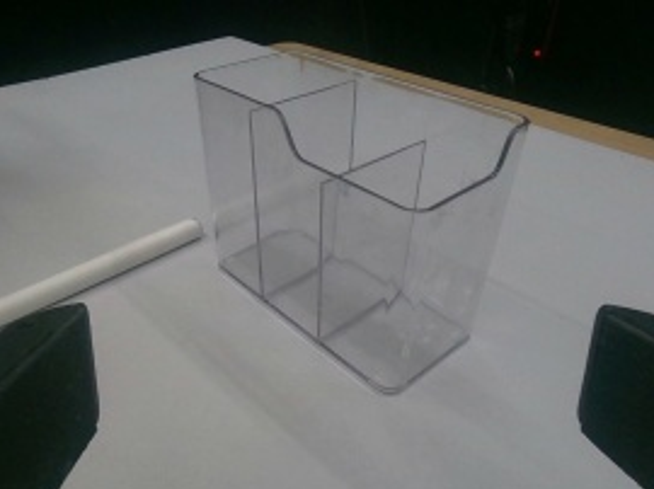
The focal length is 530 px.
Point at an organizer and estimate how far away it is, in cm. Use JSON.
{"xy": [306, 127], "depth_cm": 23.0}
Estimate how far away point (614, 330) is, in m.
0.083
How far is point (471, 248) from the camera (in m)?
0.189
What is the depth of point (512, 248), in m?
0.293
